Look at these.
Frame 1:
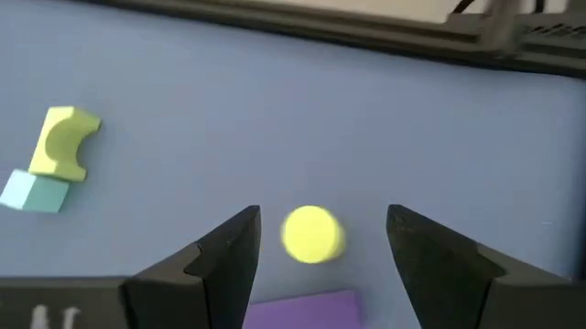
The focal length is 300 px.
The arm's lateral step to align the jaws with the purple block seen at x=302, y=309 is 0.2 in left.
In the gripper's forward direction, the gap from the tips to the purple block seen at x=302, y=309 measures 1.9 in.
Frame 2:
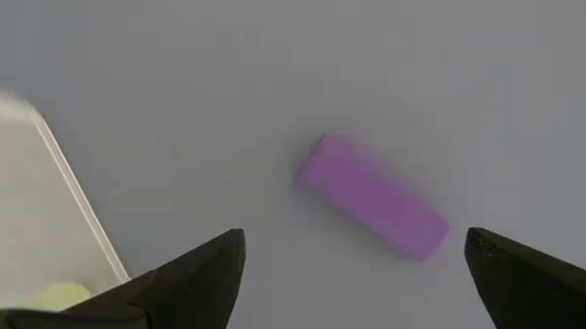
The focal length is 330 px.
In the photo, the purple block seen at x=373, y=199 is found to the right of the gripper.
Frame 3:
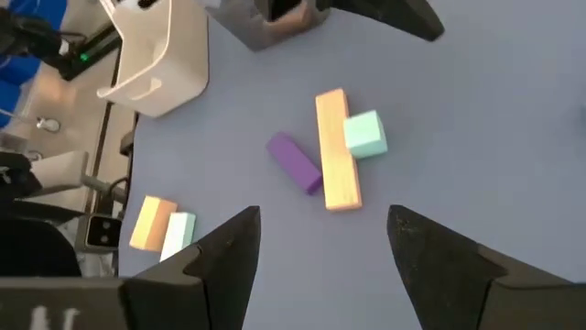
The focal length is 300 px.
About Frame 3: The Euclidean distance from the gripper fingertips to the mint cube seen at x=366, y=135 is 6.0 in.
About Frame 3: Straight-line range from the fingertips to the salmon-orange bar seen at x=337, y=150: 6.5 in.
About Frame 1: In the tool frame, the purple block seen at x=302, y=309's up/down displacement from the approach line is 3.8 in down.
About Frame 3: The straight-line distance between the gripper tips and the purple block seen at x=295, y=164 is 7.2 in.
